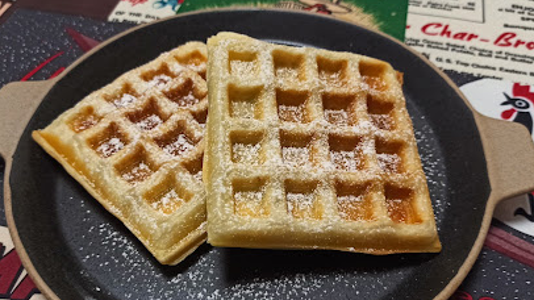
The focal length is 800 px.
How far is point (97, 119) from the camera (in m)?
0.383
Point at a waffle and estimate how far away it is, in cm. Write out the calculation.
Pixel: (312, 151)
Endpoints: (209, 75), (438, 249)
Size in pixels = √((438 - 209)² + (249 - 75)²) = 288 px
Actual size ≈ 12.8 cm
Distance = focal length · actual size / size in pixels = 800 · 12.8 / 288 = 35.6 cm
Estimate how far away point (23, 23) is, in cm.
47.6
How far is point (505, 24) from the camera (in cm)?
48.0
